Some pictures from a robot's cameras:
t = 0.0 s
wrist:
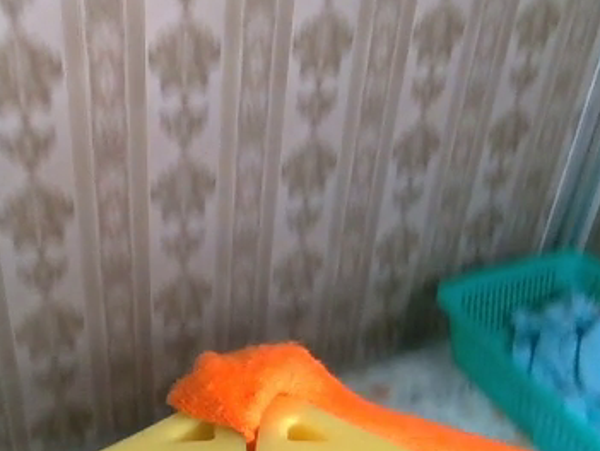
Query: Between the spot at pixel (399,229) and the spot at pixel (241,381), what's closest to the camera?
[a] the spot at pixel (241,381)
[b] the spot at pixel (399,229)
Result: [a]
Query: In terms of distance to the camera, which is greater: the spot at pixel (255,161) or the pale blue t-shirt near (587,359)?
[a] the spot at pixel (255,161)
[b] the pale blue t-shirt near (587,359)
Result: [b]
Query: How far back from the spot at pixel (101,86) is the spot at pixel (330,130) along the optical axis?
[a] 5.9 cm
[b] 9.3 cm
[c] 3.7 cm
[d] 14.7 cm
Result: [d]
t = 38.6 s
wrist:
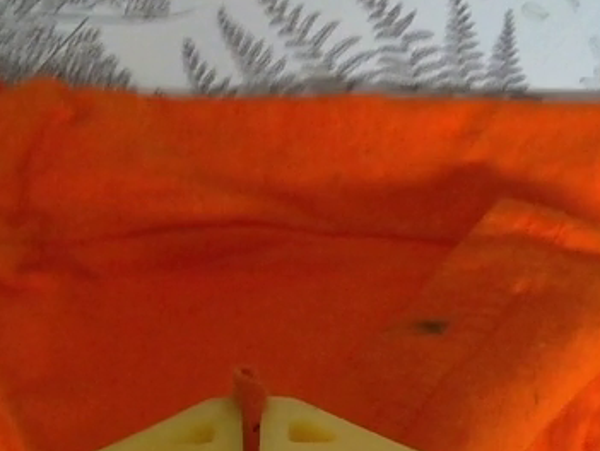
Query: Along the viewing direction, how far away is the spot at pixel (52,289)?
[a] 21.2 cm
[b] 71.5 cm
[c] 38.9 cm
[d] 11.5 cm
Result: [a]
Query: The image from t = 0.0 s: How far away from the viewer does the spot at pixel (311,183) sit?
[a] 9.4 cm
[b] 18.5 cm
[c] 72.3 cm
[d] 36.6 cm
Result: [c]
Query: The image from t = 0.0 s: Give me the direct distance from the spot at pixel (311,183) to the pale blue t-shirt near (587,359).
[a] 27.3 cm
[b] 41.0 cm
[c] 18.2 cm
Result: [b]
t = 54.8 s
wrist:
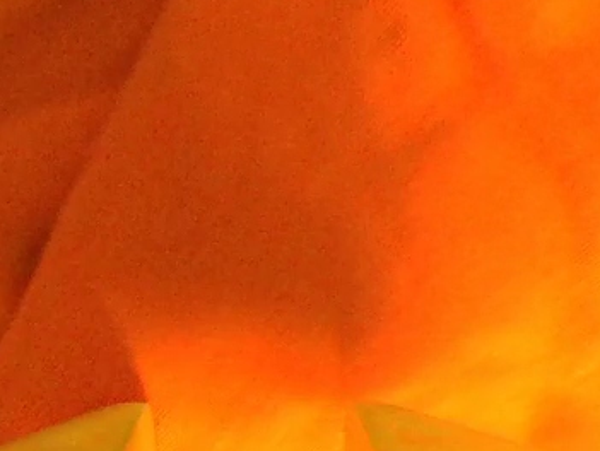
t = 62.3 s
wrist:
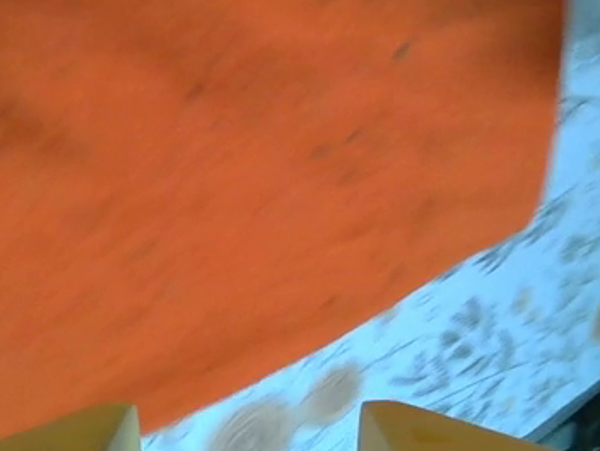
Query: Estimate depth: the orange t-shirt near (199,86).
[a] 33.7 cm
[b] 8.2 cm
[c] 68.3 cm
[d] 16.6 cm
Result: [d]
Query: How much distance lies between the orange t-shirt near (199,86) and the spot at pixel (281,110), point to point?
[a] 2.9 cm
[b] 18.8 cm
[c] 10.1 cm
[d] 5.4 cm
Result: [a]
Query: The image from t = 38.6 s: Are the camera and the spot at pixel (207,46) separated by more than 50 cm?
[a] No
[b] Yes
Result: [a]
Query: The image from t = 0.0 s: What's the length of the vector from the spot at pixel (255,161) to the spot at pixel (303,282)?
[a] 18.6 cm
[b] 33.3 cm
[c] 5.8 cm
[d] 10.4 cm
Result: [a]
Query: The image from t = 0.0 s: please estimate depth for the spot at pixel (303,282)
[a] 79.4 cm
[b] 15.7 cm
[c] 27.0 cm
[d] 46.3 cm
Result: [a]
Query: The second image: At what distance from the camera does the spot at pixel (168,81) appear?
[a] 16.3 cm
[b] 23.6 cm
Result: [b]
